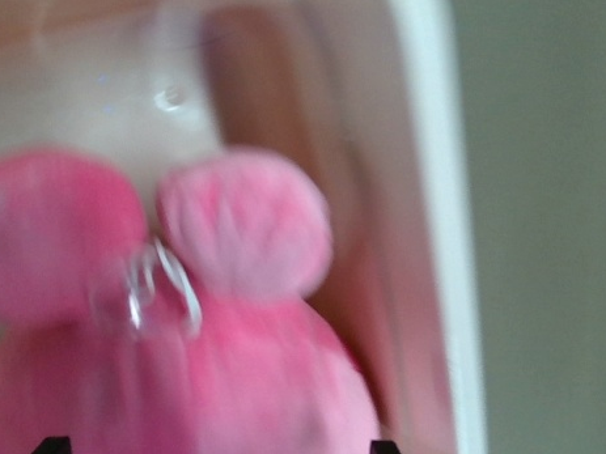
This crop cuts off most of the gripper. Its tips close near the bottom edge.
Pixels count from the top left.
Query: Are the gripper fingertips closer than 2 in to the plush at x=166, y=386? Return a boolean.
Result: True
